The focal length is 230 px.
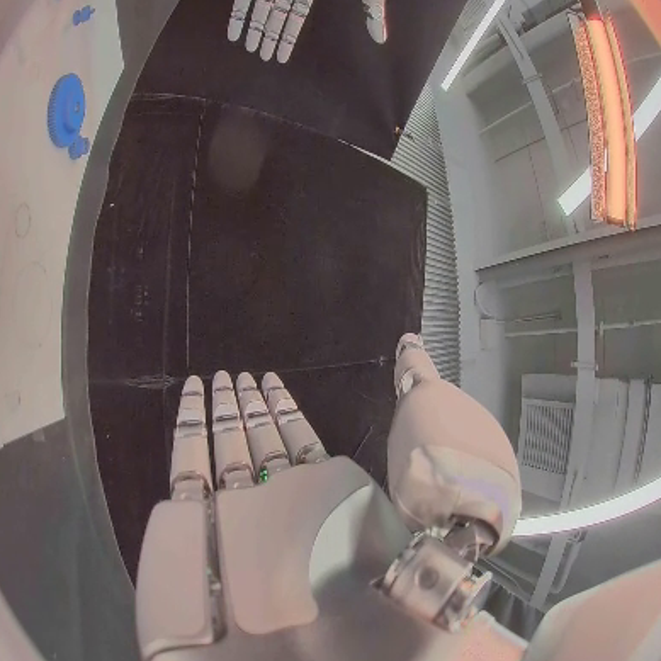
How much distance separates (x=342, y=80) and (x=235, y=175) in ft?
1.754

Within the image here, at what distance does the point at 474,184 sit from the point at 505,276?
2.208 ft

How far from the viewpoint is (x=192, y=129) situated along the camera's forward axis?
24.89 inches

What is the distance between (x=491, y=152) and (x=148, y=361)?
119.99 inches

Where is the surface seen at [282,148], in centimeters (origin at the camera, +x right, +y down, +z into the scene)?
(-19.0, -57.5, 78.7)

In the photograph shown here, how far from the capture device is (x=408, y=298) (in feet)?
3.479

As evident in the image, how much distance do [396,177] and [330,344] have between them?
2.493 ft

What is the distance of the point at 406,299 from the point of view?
1.055 meters

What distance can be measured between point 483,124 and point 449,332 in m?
2.137

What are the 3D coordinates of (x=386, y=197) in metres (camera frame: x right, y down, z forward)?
(0.267, -0.507, 1.005)

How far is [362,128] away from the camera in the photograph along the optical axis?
88.7cm

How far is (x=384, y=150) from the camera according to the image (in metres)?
0.990

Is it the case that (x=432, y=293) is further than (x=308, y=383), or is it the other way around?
(x=432, y=293)

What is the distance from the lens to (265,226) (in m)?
0.773

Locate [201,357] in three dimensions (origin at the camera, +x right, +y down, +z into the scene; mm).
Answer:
(-428, 73, 689)

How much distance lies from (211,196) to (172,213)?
14.3cm

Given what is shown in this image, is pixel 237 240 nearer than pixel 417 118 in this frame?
Yes

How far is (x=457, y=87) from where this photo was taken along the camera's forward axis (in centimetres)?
164.2

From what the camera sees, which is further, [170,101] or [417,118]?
[417,118]

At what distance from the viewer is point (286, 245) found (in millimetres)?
806

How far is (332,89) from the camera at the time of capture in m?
0.736
